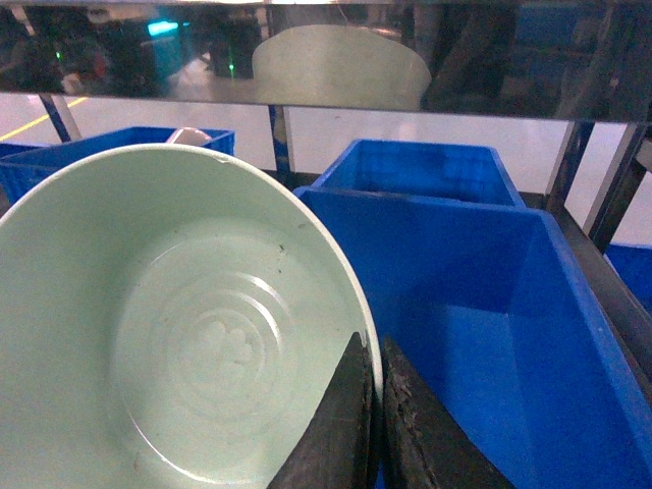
**Estimate the camera's range to the pale green bowl near (173, 336).**
Maybe 14.1cm.

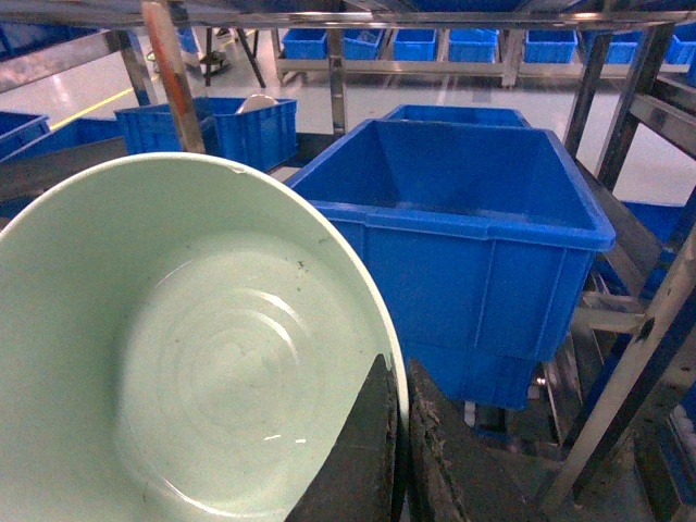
**Estimate the camera's range to the spot at (12, 328).**
Maybe 12.4cm.

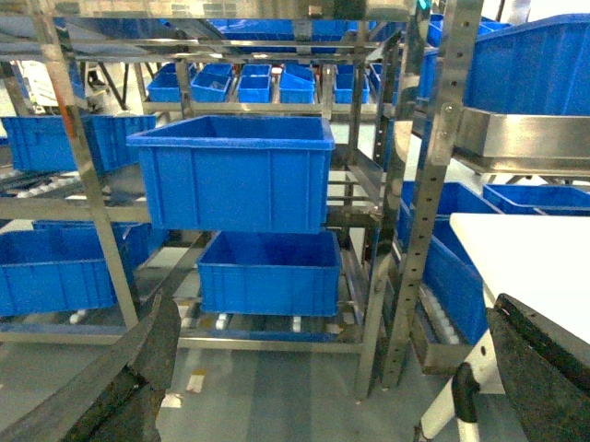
**Estimate the camera's range to the spot at (129, 357).**
Maybe 7.9cm.

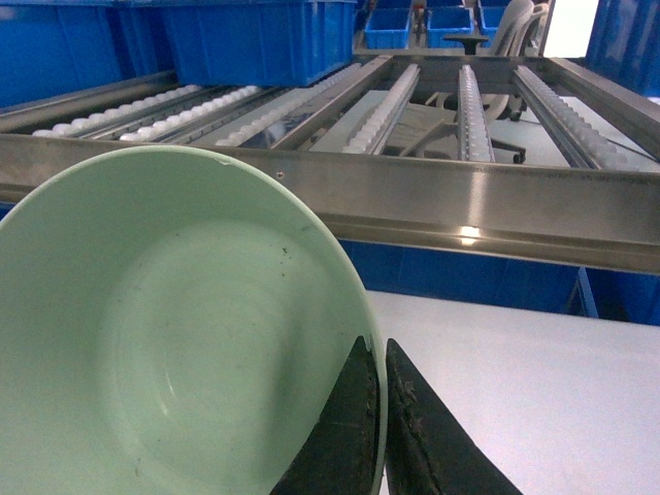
**Estimate the camera's range to the roller shelf near (469, 103).**
Maybe 76.8cm.

